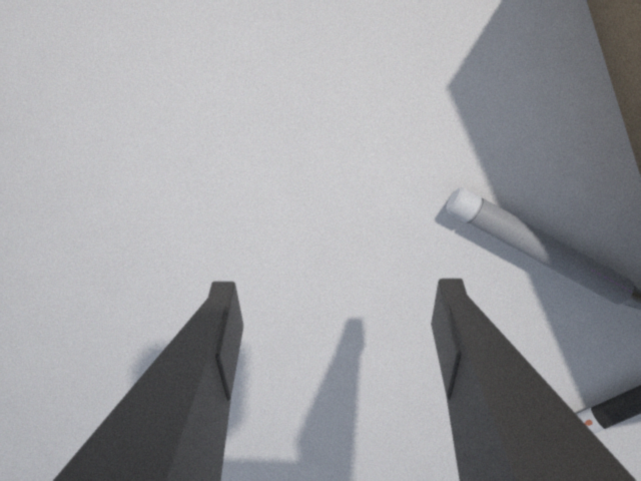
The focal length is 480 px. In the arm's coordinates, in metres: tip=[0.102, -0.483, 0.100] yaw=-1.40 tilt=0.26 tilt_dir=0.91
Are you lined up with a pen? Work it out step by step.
Pen: pixel (543, 248)
Spot straight below the gripper: (364, 206)
Gap right in the picture ≈ 0.063 m
Gap up in the picture ≈ -0.007 m
Picture right, in the arm's axes = (cos(yaw), sin(yaw)) = (cos(-1.40), sin(-1.40)) = (0.170, -0.985)
Picture up, in the arm's axes = (-sin(yaw), cos(yaw)) = (0.985, 0.170)
Move = gap right × picture right + gap up × picture up = 0.063 × (0.170, -0.985) + (-0.007) × (0.985, 0.170) = (0.004, -0.063) m
Goal = tip + move = (0.102, -0.483) + (0.004, -0.063) = (0.106, -0.546) m
Distance to move = √(0.004² + (-0.063)²) = 0.063 m
Lined up (within 0.02 m)? 0.063 ≥ 0.02, so no
